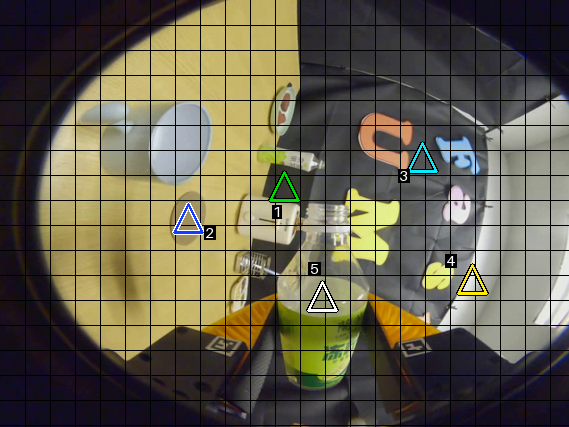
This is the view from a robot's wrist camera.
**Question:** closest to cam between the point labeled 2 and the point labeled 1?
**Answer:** the point labeled 2

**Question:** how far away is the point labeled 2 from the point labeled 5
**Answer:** 332 millimeters

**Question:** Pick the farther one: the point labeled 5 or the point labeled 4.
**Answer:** the point labeled 4

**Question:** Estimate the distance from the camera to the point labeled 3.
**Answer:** 743 millimeters

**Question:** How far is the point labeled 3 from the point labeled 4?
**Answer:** 1121 millimeters

